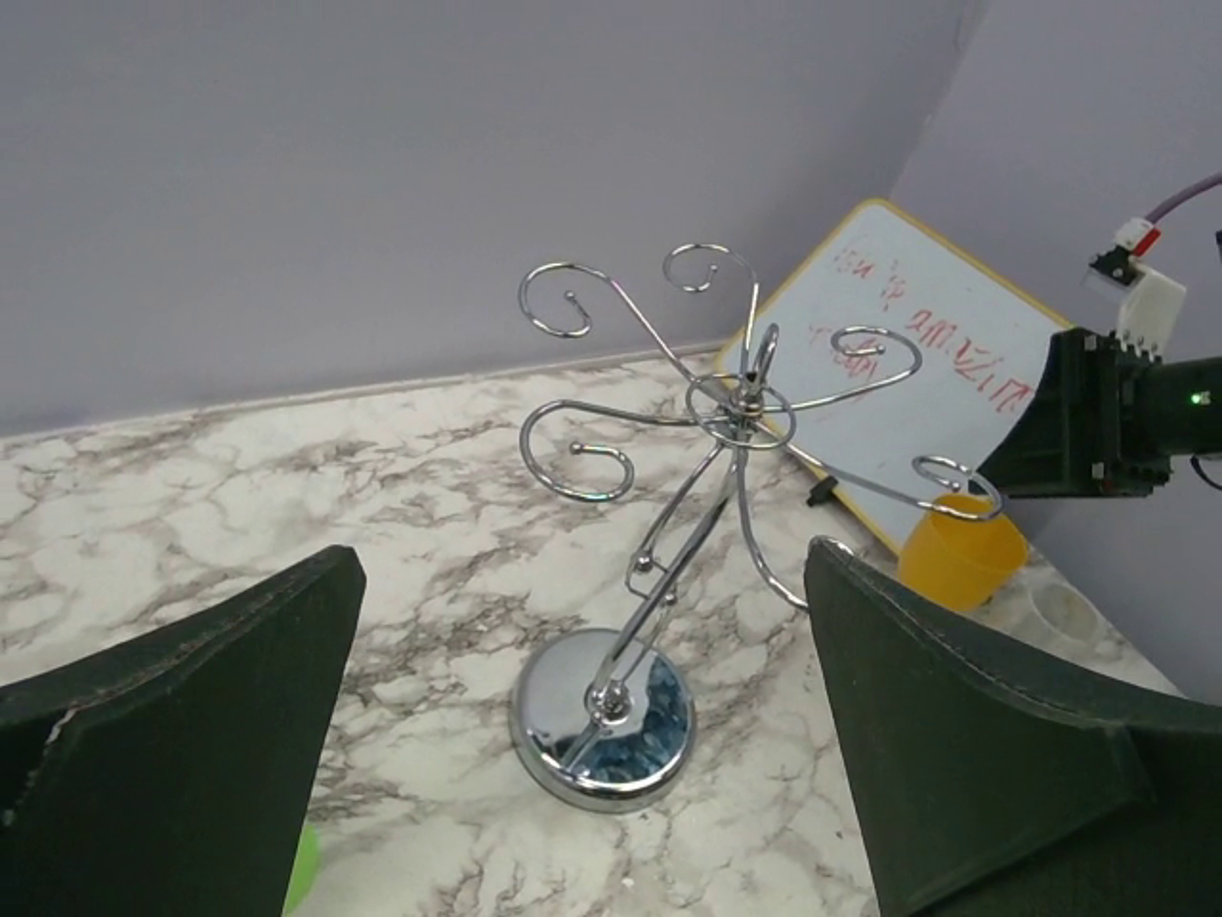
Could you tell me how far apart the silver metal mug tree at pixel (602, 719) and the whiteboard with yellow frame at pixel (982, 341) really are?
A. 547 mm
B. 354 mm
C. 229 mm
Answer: A. 547 mm
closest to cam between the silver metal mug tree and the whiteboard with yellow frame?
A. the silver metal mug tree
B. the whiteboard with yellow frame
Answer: A. the silver metal mug tree
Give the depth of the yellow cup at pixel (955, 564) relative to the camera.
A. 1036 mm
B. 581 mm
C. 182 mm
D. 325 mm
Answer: B. 581 mm
